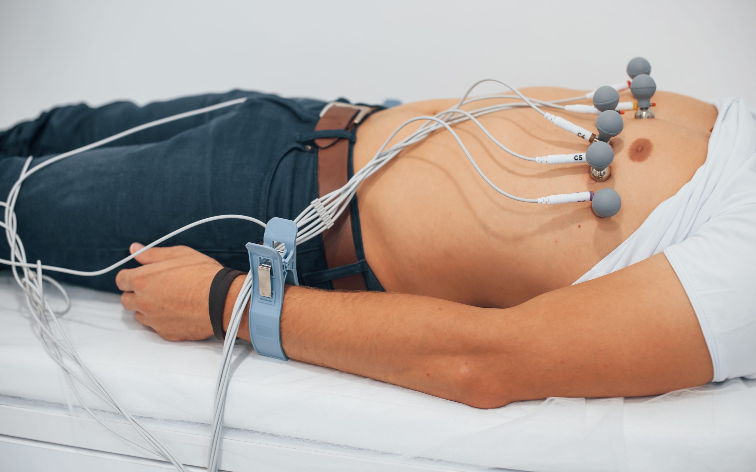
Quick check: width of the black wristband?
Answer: 17 millimetres
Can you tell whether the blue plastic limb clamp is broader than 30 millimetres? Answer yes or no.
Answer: yes
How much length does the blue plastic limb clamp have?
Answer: 125 millimetres
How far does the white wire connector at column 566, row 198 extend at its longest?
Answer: 47 millimetres
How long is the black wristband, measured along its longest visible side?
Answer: 67 millimetres
